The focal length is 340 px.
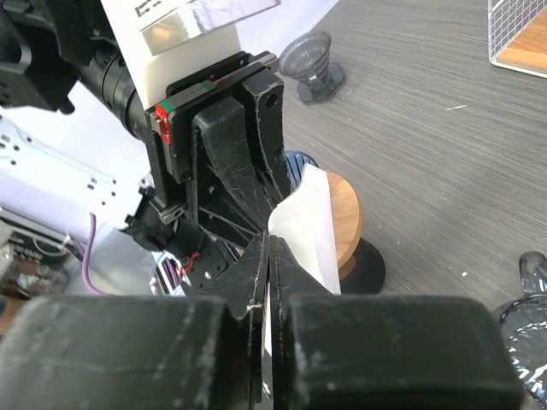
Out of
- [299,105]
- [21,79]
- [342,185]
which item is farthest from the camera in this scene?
[299,105]

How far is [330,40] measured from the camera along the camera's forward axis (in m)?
0.559

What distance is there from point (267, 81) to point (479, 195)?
0.336m

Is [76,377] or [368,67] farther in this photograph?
[368,67]

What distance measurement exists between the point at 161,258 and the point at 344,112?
16.99 inches

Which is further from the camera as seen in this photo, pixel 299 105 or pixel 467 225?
pixel 299 105

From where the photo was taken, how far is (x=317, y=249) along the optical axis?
0.510ft

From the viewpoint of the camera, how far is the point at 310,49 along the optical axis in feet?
1.951

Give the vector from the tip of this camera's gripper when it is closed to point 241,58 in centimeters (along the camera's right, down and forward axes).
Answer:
(-1.4, -9.2, 1.8)

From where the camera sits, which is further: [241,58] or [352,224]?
[352,224]

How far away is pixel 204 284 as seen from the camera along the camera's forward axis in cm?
53.4

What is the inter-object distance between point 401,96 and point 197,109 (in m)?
0.460

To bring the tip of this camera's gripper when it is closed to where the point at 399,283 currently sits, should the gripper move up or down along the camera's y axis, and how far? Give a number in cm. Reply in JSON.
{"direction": "down", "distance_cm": 7.3}

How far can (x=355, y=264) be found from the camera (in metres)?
0.357

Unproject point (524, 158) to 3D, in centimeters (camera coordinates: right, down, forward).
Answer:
(28.8, -5.4, 38.2)

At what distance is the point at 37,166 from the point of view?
0.408m

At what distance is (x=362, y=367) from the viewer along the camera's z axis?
0.030 meters

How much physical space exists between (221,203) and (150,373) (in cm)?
17.7

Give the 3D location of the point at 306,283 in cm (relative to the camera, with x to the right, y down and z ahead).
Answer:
(0.9, 2.1, 9.0)

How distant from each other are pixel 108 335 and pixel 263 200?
153 millimetres

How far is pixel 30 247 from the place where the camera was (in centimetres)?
75.2

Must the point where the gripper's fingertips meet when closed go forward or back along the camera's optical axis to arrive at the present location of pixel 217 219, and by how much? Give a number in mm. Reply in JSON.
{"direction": "forward", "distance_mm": 67}

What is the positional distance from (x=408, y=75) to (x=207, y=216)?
0.466 metres

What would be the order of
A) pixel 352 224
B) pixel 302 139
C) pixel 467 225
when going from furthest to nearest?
pixel 302 139 → pixel 467 225 → pixel 352 224

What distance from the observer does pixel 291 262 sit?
108 millimetres

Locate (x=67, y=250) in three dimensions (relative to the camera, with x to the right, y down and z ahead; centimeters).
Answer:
(-49.7, 11.0, 79.3)

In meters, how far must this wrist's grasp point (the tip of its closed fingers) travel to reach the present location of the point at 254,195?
0.038
